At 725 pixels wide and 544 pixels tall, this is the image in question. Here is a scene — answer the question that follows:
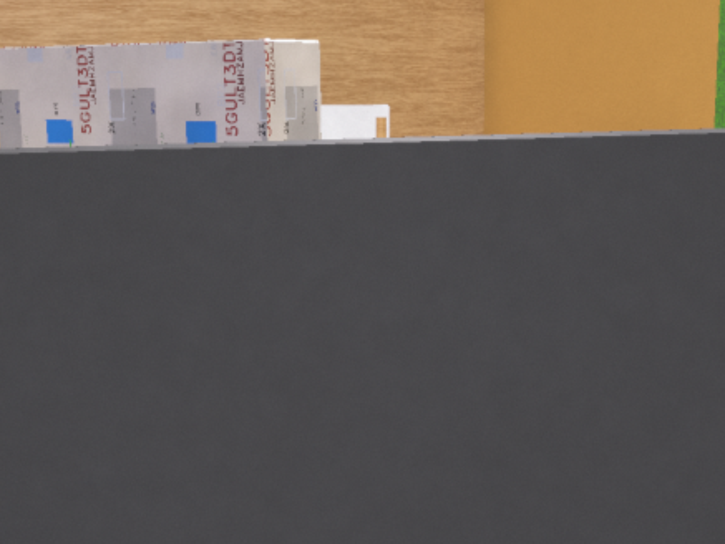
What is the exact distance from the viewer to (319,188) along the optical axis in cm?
27.4

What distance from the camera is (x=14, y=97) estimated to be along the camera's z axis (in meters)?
0.71

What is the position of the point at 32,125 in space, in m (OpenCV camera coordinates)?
(-0.198, -0.088, 0.710)

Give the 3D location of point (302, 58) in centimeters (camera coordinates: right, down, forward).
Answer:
(-3.3, -11.7, 65.4)

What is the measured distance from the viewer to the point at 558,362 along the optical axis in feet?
0.97

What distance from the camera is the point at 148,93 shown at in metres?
0.66

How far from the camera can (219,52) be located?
2.087 ft

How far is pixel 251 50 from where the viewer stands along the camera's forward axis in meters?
0.63

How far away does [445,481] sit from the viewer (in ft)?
0.96

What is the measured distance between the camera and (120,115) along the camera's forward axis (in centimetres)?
67.6

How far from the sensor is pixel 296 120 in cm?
65.3

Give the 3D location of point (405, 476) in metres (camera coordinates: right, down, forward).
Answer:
(0.011, 0.051, 0.291)
